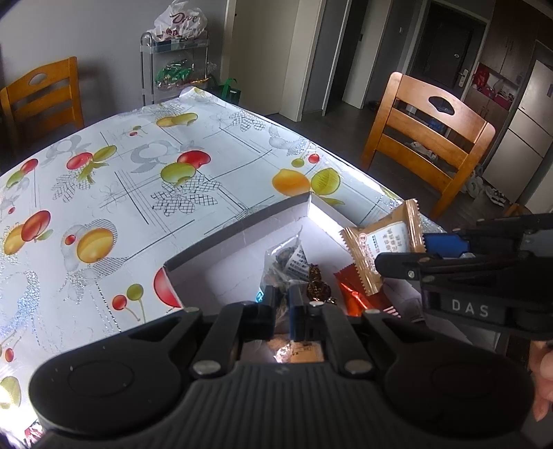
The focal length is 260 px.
Which object, the wooden chair located at [428, 145] or the white cardboard box located at [242, 235], has more distance to the camera?
The wooden chair
Can you tell how much farther the camera is from the fruit-print cloth located at [138, 173] than from the small brown candy located at [316, 283]? Measure in inches.
Approximately 4.0 inches
How far away does the orange-red wrapper located at [356, 297] sit from the point where this was shot? Measure in inches.
Approximately 8.7 inches
